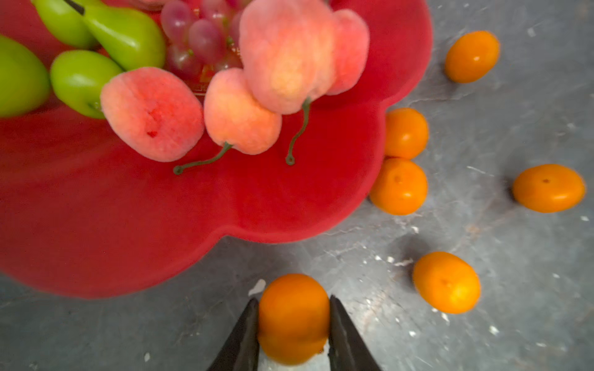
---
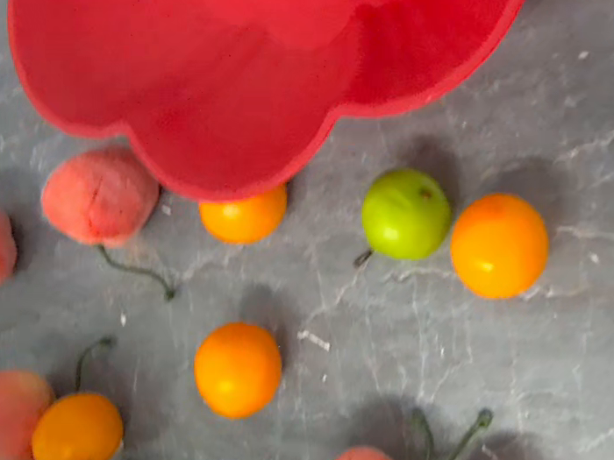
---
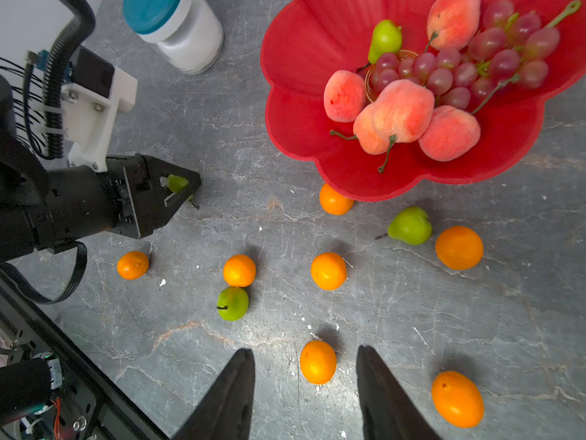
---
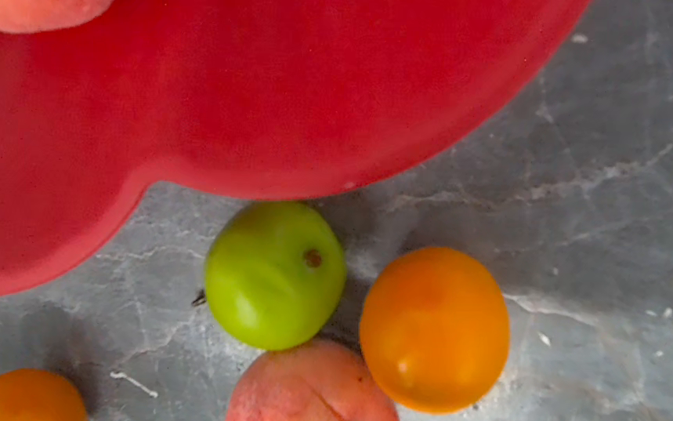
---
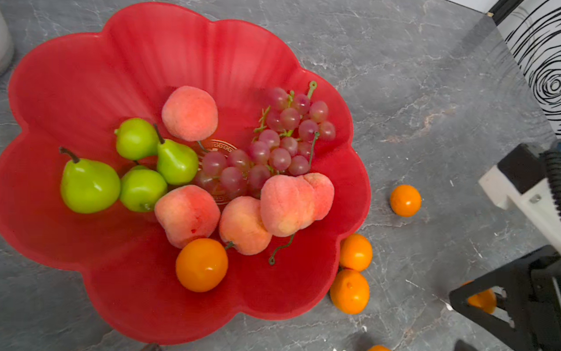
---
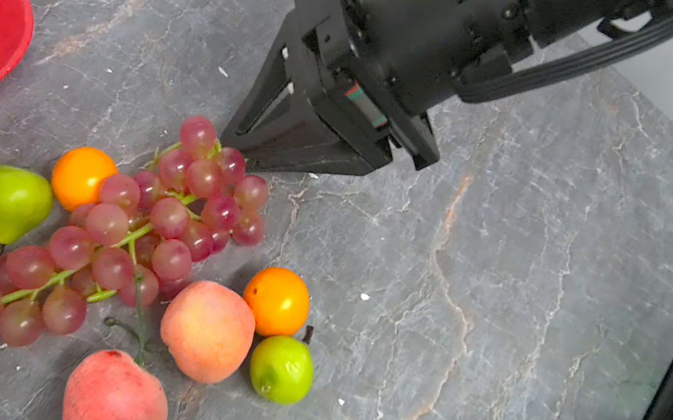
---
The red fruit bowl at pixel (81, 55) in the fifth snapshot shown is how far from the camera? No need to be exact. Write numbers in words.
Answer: Twenty-three centimetres
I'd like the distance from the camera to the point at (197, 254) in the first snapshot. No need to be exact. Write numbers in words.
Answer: Seven centimetres
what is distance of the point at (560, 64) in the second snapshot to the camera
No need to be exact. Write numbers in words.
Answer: Nineteen centimetres
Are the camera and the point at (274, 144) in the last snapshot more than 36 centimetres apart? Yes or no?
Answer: No
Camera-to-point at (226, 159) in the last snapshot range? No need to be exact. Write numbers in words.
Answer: Twenty-four centimetres
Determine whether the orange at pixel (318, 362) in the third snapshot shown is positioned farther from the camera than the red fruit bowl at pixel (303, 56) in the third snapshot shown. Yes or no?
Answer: No
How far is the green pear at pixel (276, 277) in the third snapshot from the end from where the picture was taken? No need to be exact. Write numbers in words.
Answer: Eleven centimetres
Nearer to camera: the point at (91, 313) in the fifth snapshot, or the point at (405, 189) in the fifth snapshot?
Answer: The point at (91, 313) in the fifth snapshot
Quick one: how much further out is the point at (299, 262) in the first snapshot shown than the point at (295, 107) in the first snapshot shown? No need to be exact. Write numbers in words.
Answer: Four centimetres
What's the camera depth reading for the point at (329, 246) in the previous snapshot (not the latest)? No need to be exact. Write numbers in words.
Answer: Twenty-two centimetres
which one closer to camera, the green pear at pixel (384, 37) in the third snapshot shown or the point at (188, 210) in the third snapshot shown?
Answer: The green pear at pixel (384, 37) in the third snapshot shown
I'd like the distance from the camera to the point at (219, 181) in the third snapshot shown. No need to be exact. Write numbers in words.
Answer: Thirty-one centimetres
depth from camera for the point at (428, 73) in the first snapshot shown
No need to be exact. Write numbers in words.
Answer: Seventeen centimetres
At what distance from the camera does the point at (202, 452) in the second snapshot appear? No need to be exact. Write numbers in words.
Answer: Twenty-eight centimetres
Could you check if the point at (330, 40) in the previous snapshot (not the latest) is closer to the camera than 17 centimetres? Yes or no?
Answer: No
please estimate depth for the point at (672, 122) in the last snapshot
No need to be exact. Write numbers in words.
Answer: Forty-nine centimetres
